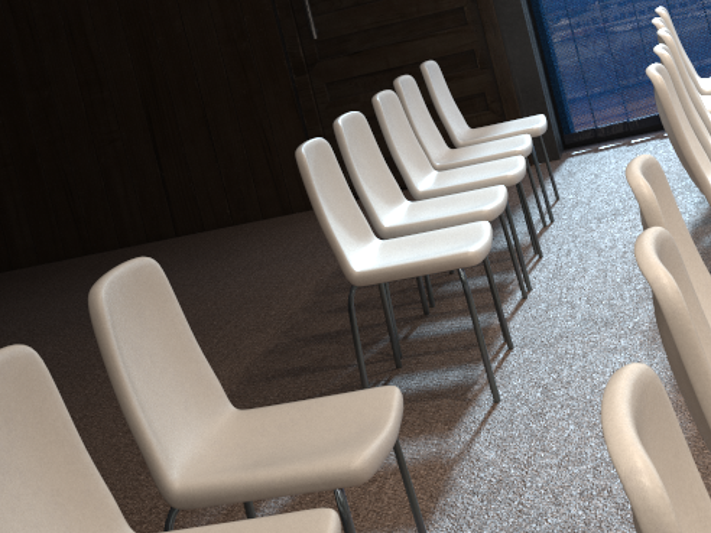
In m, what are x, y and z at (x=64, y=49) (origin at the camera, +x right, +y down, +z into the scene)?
(-2.01, -1.47, 8.60)

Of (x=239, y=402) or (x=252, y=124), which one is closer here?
(x=239, y=402)

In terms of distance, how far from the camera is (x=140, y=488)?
13.8 ft

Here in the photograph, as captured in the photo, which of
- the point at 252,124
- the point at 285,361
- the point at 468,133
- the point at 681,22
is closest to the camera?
the point at 285,361

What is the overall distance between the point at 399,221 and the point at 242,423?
202 centimetres

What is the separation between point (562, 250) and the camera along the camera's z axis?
5801 mm

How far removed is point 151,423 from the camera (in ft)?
9.13

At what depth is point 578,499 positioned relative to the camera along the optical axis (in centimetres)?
336

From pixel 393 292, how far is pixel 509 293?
675 mm

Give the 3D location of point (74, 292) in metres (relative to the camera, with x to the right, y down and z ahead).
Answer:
(-1.68, 0.15, 7.74)

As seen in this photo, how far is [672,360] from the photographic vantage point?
74.3 inches

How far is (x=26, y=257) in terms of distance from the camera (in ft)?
29.8

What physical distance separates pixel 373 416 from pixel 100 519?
663 millimetres

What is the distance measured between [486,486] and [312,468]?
1.04 m

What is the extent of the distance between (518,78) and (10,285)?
3610 millimetres

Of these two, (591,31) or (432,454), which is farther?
(591,31)

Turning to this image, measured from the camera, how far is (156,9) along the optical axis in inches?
330

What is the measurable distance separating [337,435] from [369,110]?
5579 mm

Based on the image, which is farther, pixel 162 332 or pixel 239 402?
pixel 239 402

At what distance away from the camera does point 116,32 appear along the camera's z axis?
848 cm

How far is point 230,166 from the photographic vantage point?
8.54 meters

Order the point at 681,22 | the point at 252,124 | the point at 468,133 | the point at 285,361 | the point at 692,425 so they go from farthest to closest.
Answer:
1. the point at 252,124
2. the point at 681,22
3. the point at 468,133
4. the point at 285,361
5. the point at 692,425

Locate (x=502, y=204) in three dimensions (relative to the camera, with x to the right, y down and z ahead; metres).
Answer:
(0.55, -0.24, 4.83)
